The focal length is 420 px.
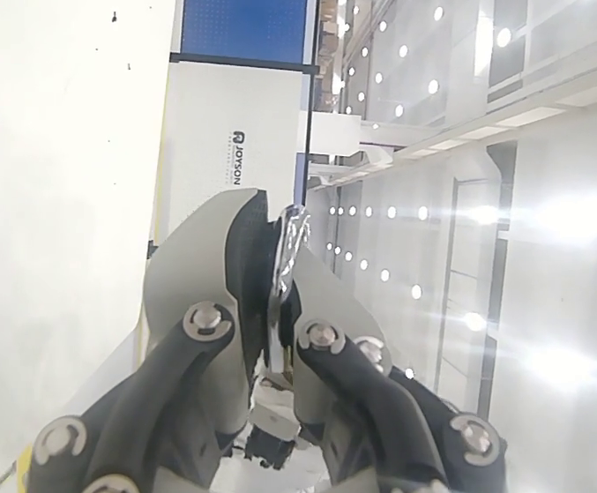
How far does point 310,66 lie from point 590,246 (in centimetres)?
296.1

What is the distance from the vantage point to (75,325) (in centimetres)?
42.0

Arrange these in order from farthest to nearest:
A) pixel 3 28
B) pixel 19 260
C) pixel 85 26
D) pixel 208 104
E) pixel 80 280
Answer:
1. pixel 208 104
2. pixel 80 280
3. pixel 85 26
4. pixel 19 260
5. pixel 3 28

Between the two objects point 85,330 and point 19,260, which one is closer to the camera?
point 19,260

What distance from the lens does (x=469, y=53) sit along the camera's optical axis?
5.39 meters

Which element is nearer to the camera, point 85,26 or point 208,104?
point 85,26

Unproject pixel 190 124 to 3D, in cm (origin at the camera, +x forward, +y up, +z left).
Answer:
(304.6, 89.9, 79.3)

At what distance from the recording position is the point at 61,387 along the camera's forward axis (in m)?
0.40

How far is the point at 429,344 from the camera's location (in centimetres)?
597.8

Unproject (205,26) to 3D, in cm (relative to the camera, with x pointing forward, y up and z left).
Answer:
(285.8, 154.2, 65.4)

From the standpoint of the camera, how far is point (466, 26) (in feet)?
17.79

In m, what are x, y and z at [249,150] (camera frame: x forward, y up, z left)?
(3.091, 0.712, 0.364)

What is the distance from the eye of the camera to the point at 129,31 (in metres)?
0.46

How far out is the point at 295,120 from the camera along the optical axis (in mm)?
3076

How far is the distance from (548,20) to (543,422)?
4037mm

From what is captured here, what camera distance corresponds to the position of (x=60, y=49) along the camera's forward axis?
313 mm

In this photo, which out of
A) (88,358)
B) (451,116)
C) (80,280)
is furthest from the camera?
(451,116)

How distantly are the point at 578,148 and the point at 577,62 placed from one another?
2.732 ft

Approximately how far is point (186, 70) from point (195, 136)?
0.47 metres

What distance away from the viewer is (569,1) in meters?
4.10

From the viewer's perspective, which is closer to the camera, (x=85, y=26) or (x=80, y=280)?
(x=85, y=26)

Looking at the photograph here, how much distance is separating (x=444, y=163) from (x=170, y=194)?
14.576ft

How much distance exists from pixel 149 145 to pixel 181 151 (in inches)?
102.09
